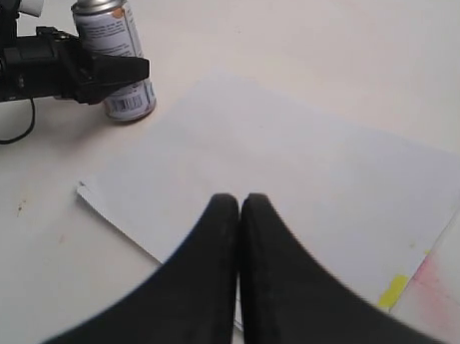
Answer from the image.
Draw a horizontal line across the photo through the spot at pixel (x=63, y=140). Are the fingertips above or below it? below
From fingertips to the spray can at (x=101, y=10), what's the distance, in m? 0.408 m
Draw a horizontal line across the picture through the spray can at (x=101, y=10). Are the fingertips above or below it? below
